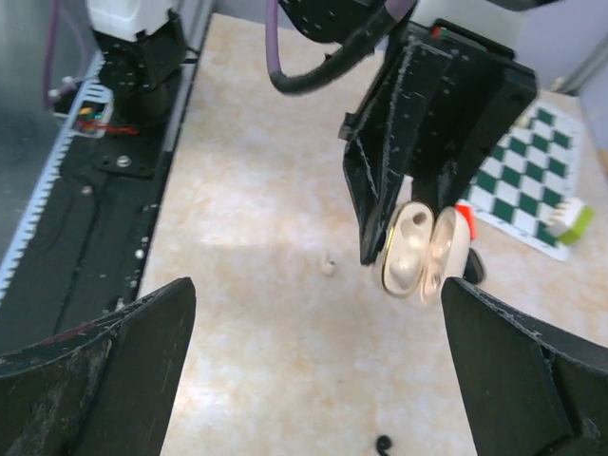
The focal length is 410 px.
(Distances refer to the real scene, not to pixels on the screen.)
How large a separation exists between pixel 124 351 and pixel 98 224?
0.42m

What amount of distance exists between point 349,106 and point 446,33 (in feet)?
1.47

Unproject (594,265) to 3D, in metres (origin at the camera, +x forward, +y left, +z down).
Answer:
(0.583, -0.434, 0.056)

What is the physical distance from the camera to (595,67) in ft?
2.50

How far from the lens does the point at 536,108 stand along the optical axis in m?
0.73

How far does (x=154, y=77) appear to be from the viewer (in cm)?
44.8

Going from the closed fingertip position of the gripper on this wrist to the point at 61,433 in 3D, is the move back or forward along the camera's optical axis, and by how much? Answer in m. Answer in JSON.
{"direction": "back", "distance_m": 0.073}

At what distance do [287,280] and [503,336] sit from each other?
15.54 inches

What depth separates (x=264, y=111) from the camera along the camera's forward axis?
1.971 ft

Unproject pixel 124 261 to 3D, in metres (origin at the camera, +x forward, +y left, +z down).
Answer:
(0.457, 0.193, 0.037)

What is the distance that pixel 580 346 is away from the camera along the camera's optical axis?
8.2 centimetres

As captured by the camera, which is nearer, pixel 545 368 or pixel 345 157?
pixel 545 368

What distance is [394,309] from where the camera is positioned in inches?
19.33

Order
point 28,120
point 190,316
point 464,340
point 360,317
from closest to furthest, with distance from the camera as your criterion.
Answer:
point 464,340
point 190,316
point 360,317
point 28,120

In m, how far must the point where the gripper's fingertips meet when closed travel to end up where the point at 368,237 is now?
0.09

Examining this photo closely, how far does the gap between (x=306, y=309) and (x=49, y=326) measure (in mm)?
256

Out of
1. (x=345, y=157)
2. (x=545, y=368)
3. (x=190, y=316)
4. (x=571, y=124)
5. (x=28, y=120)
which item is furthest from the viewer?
(x=571, y=124)

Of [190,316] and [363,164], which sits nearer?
[190,316]

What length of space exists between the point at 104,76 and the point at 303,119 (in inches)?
10.40

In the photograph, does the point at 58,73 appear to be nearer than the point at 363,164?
No

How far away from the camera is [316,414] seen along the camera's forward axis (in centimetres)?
41.9

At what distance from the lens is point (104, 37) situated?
1.374 ft

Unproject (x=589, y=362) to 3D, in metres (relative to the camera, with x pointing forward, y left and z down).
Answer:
(0.071, -0.052, 0.025)

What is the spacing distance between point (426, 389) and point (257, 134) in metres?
0.39

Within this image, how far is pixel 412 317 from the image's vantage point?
49.0 cm

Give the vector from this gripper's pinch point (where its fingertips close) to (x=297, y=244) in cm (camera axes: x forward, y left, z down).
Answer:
(35.9, 1.2, -0.1)

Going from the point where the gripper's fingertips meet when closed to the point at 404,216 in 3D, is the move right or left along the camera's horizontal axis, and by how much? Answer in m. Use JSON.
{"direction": "right", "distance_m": 0.048}
